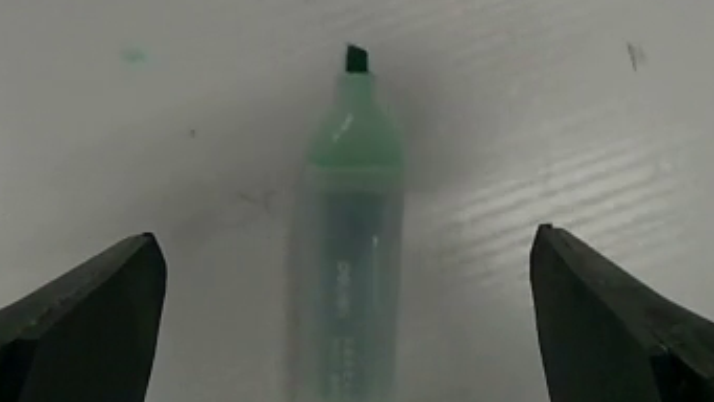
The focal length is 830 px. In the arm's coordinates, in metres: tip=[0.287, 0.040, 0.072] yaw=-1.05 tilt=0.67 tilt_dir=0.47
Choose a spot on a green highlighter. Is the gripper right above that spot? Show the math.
Green highlighter: pixel (350, 199)
Where the gripper would land: (345, 184)
Offset right in the picture ≈ 0.001 m
Offset up in the picture ≈ -0.004 m
Picture right, in the arm's axes = (cos(yaw), sin(yaw)) = (cos(-1.05), sin(-1.05)) = (0.498, -0.867)
Picture up, in the arm's axes = (-sin(yaw), cos(yaw)) = (0.867, 0.498)
Move = offset right × picture right + offset up × picture up = 0.001 × (0.498, -0.867) + (-0.004) × (0.867, 0.498) = (-0.003, -0.003) m
Goal = tip + move = (0.287, 0.040) + (-0.003, -0.003) = (0.284, 0.037) m
Length of the move = √((-0.003)² + (-0.003)²) = 0.004 m
Lined up (within 0.02 m)? 0.004 < 0.02, so yes
